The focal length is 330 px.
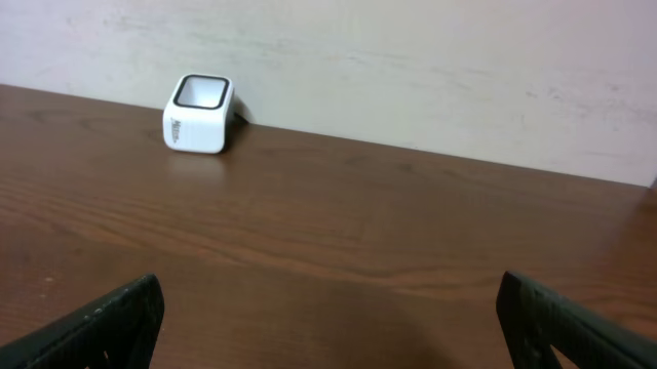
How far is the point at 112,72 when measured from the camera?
597 millimetres

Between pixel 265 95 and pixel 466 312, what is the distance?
0.461m

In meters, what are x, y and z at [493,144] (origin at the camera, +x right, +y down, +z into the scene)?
(0.300, -0.070, 0.594)

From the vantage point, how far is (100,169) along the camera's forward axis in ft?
1.403

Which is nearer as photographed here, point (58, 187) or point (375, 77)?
point (58, 187)

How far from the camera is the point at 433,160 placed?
579 millimetres

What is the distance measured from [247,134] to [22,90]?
0.444 metres

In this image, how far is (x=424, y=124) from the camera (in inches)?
23.12

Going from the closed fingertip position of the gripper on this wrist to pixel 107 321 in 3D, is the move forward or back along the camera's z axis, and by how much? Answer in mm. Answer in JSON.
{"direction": "back", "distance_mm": 23}

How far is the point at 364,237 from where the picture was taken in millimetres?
377

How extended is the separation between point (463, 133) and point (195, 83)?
0.458 m

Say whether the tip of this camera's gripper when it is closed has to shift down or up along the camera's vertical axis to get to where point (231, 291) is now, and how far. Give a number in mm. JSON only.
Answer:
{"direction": "down", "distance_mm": 60}

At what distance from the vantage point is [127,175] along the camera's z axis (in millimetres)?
424

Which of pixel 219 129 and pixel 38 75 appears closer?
pixel 219 129

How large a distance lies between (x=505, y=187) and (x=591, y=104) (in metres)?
0.208

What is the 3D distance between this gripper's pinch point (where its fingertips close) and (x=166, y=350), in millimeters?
203

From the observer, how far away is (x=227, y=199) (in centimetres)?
40.8

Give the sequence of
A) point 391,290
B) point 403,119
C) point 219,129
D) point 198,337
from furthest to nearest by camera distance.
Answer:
point 403,119
point 219,129
point 391,290
point 198,337

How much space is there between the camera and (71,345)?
0.063m

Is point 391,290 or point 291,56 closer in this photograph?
point 391,290

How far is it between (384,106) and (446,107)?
0.344 ft

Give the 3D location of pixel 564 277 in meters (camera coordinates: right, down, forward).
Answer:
(0.260, 0.103, 0.359)

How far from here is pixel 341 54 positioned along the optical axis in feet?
1.786

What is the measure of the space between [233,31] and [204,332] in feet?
1.535

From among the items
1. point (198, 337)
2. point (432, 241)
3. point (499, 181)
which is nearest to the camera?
point (198, 337)

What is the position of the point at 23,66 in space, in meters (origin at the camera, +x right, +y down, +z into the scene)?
(-0.554, -0.215, 0.605)

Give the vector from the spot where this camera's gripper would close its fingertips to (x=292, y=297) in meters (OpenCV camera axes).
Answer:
(-0.029, 0.066, 0.197)
